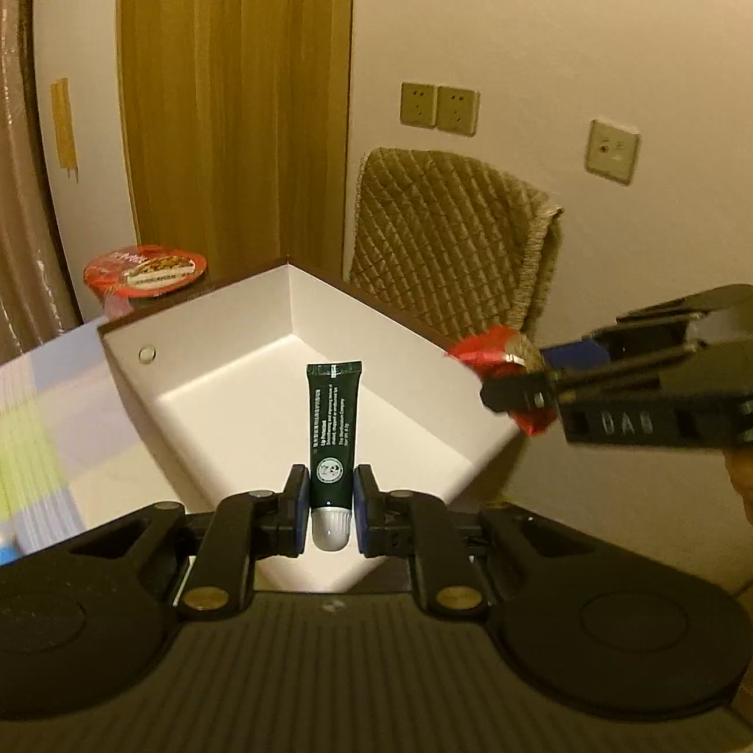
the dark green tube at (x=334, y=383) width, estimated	0.6 in
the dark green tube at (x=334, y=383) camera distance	6.1 in
